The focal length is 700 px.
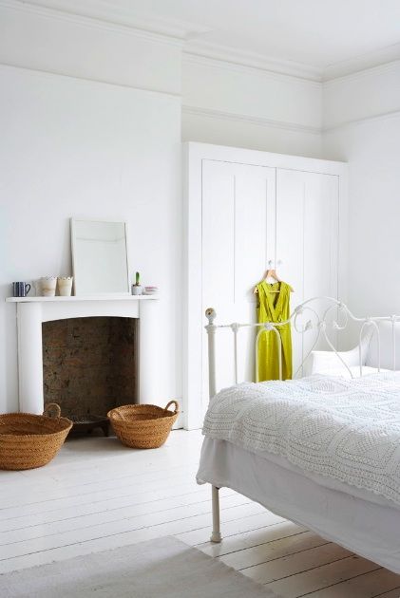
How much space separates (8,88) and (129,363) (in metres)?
2.10

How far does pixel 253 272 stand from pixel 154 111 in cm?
145

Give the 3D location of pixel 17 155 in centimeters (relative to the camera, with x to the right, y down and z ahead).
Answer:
(-119, -94, 454)

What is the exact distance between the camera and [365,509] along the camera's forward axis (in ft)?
7.52

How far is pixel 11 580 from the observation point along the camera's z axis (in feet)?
8.95

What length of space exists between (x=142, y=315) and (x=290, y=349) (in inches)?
51.4

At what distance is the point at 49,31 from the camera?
457 centimetres

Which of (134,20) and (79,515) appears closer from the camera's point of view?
(79,515)

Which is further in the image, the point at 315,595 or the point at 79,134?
the point at 79,134

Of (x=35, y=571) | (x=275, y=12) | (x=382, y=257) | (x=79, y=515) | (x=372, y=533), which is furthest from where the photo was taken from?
(x=382, y=257)

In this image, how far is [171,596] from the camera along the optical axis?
2.61 metres

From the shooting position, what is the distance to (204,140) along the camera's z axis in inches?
221

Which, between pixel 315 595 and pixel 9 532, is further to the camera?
pixel 9 532

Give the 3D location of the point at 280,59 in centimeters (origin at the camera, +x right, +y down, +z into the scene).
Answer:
(66, -197, 573)

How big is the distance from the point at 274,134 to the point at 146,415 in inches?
106

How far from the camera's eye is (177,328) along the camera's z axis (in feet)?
17.2

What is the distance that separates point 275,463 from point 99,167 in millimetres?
2839

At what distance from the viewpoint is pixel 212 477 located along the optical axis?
3.02 metres

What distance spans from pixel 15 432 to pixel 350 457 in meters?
2.73

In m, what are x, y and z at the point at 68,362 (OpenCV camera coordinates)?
(-0.97, 0.47, 5.15)

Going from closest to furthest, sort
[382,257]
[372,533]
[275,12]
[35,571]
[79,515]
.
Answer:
[372,533], [35,571], [79,515], [275,12], [382,257]

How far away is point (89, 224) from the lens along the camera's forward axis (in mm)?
4809

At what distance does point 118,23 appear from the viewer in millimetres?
4801
